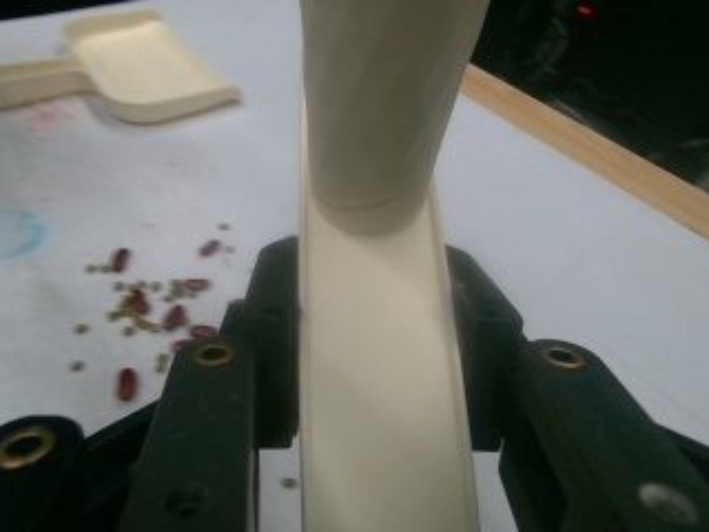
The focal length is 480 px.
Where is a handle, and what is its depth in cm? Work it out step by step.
Location: (5, 85)
Opposite edges: (25, 62), (31, 101)
Size in pixels = √((31 − 25)² + (101 − 62)²) = 39 px
Real size ≈ 3.1 cm
Depth = focal length × real size / size in pixels = 480 × 3.1 / 39 = 38.2 cm
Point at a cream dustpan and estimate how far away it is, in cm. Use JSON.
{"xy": [131, 63], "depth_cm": 42.8}
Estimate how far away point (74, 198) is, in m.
0.309
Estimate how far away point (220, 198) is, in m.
0.320
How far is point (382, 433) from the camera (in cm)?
7.4
